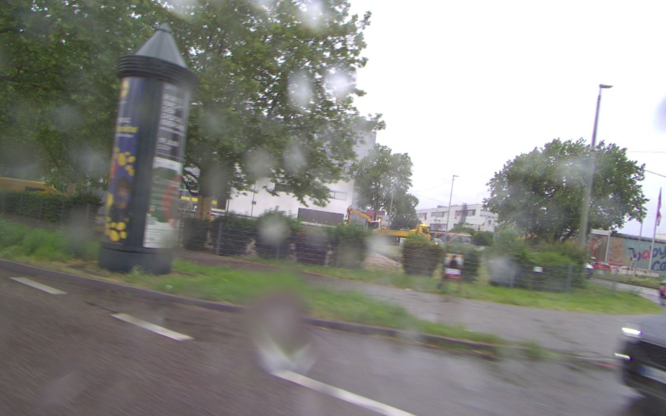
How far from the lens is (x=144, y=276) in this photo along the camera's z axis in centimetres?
791

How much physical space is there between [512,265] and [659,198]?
180 ft

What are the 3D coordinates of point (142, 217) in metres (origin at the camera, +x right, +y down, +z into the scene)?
(-3.96, 0.19, 8.76)

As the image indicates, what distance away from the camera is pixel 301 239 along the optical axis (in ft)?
58.2

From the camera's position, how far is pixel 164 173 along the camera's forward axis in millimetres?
9034

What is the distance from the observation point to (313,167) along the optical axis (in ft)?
72.0

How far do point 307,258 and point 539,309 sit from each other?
8.93 meters

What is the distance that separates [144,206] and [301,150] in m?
11.7

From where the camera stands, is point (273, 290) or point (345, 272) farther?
point (345, 272)

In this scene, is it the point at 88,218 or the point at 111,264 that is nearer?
the point at 111,264

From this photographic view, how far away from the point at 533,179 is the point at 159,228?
236 feet

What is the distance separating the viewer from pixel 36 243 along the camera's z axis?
30.4 ft

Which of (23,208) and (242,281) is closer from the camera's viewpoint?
(242,281)

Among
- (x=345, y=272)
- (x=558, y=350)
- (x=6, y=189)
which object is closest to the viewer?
(x=558, y=350)

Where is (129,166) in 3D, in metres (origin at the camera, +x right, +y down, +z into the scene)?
(-4.21, -0.82, 8.77)

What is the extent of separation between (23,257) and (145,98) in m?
4.11

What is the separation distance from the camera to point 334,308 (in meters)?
7.62

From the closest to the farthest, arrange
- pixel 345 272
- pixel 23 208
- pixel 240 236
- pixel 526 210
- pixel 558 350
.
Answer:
1. pixel 558 350
2. pixel 345 272
3. pixel 240 236
4. pixel 23 208
5. pixel 526 210

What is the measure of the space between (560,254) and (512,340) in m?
14.9

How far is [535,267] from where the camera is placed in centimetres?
1854

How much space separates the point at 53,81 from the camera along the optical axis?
516 inches

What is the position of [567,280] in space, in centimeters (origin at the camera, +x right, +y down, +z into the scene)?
(1025, 306, 1874)

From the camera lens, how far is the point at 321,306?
790 cm
